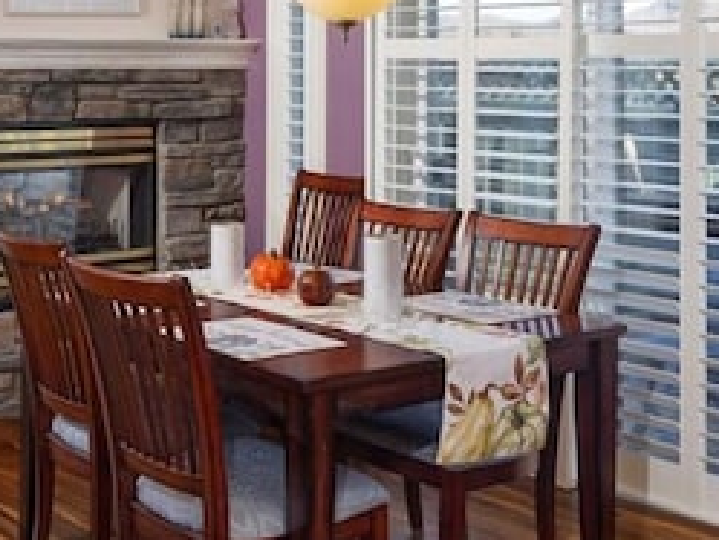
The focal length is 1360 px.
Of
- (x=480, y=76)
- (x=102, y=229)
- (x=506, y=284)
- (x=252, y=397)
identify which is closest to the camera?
(x=252, y=397)

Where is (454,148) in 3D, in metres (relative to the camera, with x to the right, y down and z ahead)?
(0.35, -0.45, 5.05)

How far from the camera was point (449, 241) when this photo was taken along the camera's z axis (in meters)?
4.12

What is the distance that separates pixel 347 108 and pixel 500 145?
968 millimetres

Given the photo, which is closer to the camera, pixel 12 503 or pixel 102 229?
pixel 12 503

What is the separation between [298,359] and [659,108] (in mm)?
1868

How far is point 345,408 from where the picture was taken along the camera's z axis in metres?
2.92

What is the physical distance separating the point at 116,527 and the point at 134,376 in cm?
57

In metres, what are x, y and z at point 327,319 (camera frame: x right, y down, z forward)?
(-0.08, 0.13, 3.47)

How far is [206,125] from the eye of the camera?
609cm

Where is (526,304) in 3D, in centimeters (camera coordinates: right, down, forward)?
(47, 10, 385)

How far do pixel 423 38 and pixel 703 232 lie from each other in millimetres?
1409

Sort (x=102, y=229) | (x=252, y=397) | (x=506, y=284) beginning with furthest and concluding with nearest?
(x=102, y=229)
(x=506, y=284)
(x=252, y=397)

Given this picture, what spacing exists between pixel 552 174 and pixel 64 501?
198 centimetres

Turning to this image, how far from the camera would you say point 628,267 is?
449cm

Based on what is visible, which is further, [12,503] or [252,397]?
[12,503]

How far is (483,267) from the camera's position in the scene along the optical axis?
405 cm

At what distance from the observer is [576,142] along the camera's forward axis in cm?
460

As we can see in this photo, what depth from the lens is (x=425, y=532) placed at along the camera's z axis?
4.17m

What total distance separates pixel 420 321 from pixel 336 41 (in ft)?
8.11

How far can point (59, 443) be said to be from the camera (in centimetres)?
356

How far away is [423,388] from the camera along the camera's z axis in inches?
121

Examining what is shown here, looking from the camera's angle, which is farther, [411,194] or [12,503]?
[411,194]
